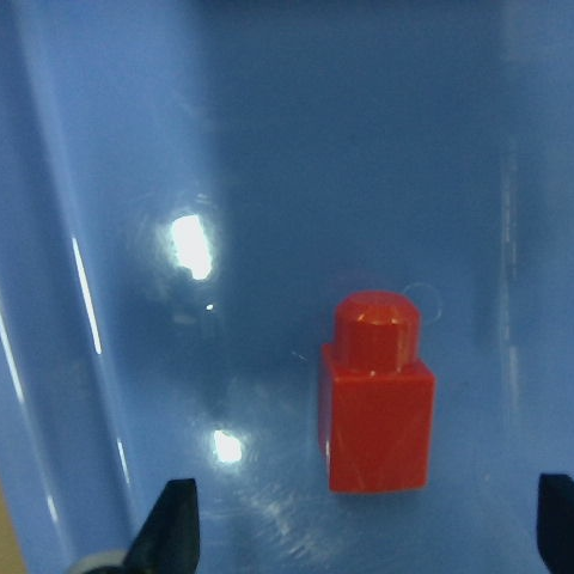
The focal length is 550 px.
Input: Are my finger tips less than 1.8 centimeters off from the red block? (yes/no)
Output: No
